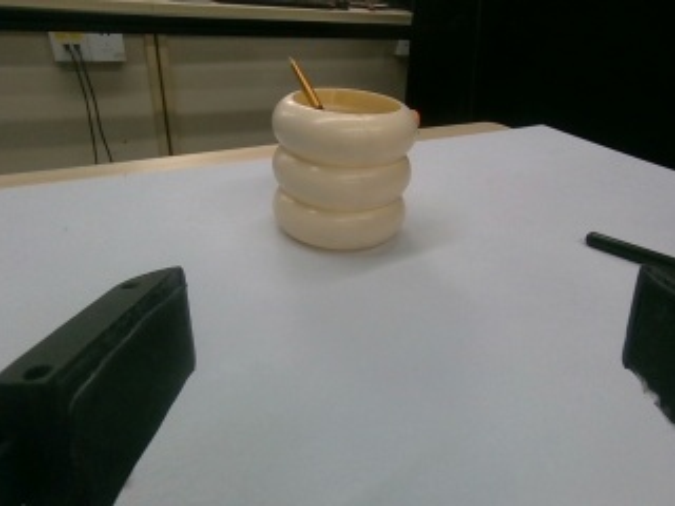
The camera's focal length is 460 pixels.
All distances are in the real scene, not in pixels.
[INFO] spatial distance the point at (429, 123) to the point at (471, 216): 1.23 metres
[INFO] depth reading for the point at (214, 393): 0.22 metres
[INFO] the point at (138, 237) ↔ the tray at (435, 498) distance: no tray visible
